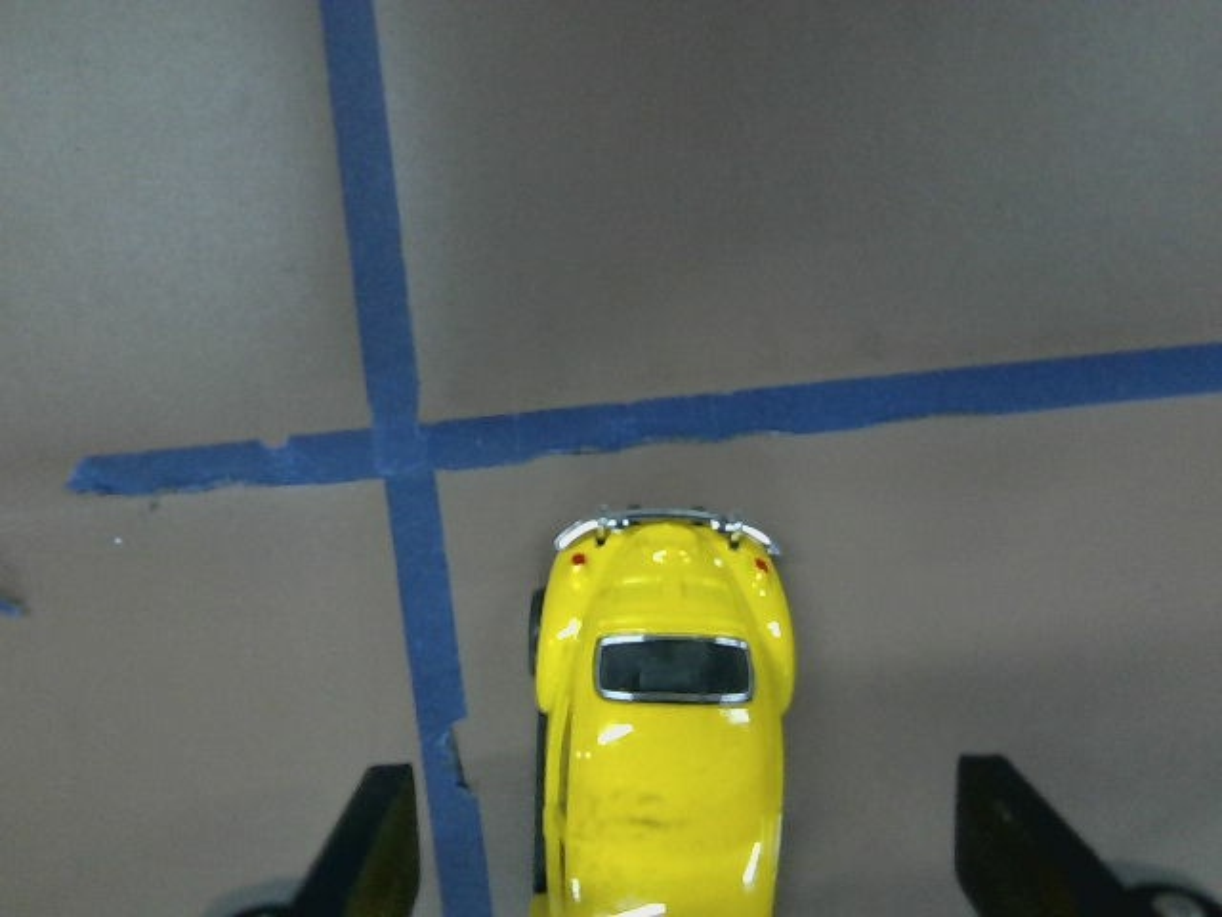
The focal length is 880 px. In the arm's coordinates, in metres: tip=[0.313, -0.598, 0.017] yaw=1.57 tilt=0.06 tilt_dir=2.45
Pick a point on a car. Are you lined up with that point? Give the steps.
Car: at (659, 640)
Where the gripper would land: (682, 784)
Gap right in the image ≈ -0.004 m
Gap up in the image ≈ 0.030 m
Image right, in the arm's axes = (cos(yaw), sin(yaw)) = (cos(1.57), sin(1.57)) = (0.001, 1.000)
Image up, in the arm's axes = (-sin(yaw), cos(yaw)) = (-1.000, 0.001)
Move = gap right × image right + gap up × image up = -0.004 × (0.001, 1.000) + 0.030 × (-1.000, 0.001) = (-0.030, -0.004) m
New position = tip + move = (0.313, -0.598) + (-0.030, -0.004) = (0.283, -0.602) m
Distance to move = √((-0.030)² + (-0.004)²) = 0.030 m
Lined up (within 0.02 m)? 0.030 ≥ 0.02, so no
